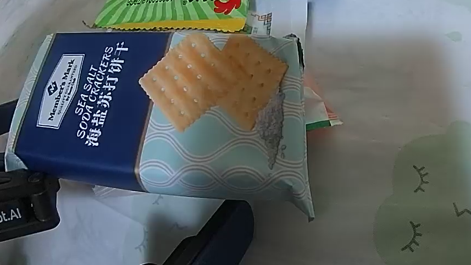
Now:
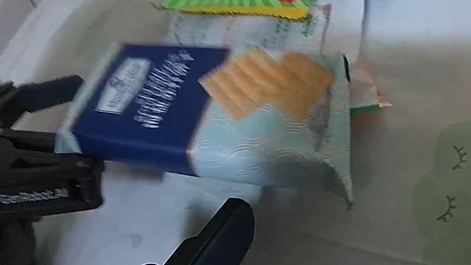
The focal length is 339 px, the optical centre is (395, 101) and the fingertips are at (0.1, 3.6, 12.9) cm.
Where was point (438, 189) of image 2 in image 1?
[401, 215]
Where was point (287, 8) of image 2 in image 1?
[223, 20]
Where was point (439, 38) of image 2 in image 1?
[391, 44]
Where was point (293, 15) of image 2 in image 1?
[230, 27]
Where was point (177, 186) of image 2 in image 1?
[133, 205]
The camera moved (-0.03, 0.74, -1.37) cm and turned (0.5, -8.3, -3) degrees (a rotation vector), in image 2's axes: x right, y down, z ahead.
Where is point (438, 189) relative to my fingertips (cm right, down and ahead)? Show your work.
In image 1: (401, 215)
Lens distortion: small
Corrected for the turn = (401, 215) rotated by (-0.5, 8.3, 3) degrees = (444, 221)
Shift in y = 221 - 189 = 32 px
Pixels from centre = 221 - 101 = 120 px
Depth = (focal length * move down - pixels from centre * move ahead) / shift = (339 * 0.74 - 120 * (-1.37)) / 32 = (250.86 - (-164.4)) / 32 = 415.26 / 32 = 13.0 cm
Right of the camera = (x - centre x) * depth / focal length = (438 - 395) * 13.0 / 339 = 1.6 cm
Down from the camera = (y - centre y) * depth / focal length = (189 - 101) * 13.0 / 339 = 3.4 cm
Offset = (right, down, depth) - fingertips = (1.6, 3.4, 13.0) - (0.1, 3.6, 12.9) = (1.5, -0.2, 0.1) cm
Between the fingers? yes
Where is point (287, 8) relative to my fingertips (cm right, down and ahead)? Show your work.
In image 1: (223, 20)
Lens distortion: too large to triangulate
Depth ≈ 15.0 cm
Right of the camera ≈ -5.1 cm
Down from the camera ≈ -4.4 cm
Offset = (right, down, depth) - fingertips = (-5.1, -4.4, 15.0) - (0.1, 3.6, 12.9) = (-5.2, -8.0, 2.1) cm
Between the fingers? no
